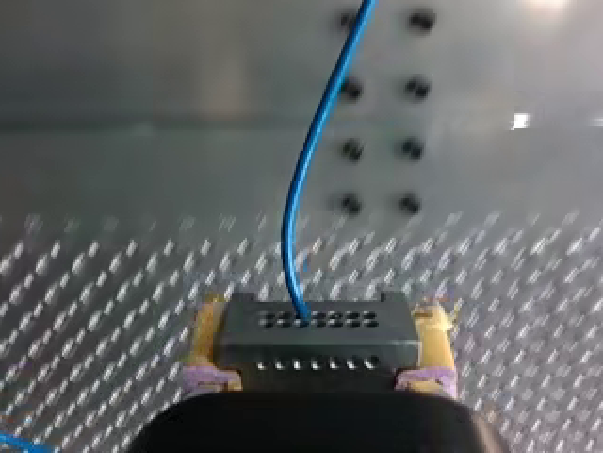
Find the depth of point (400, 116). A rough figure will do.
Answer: 27 centimeters.
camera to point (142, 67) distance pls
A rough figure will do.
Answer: 26 centimeters.
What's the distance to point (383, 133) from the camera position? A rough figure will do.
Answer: 27 centimeters.
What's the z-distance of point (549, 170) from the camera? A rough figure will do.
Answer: 28 centimeters.
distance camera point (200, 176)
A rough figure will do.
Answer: 28 centimeters.
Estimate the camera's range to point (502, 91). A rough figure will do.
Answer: 26 centimeters.
